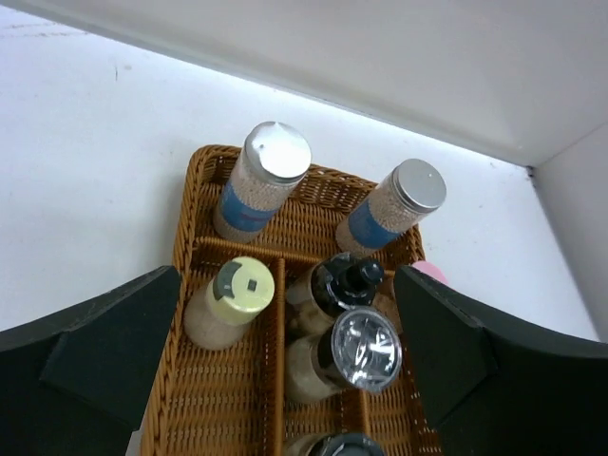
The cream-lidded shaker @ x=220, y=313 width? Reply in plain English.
Maybe 47 mm.
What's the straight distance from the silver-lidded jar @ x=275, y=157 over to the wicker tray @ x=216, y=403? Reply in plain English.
About 232 mm.
